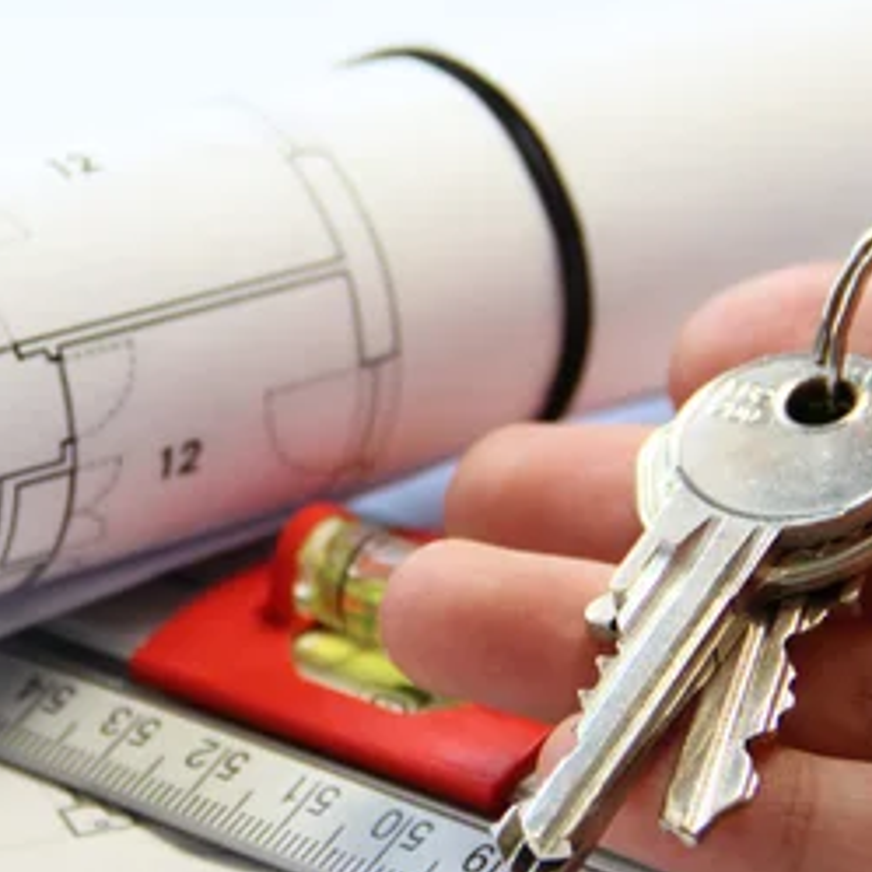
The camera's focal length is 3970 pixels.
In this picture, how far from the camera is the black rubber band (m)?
about 0.397 m

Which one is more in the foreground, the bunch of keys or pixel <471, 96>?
the bunch of keys

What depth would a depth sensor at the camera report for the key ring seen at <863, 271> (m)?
about 0.363 m

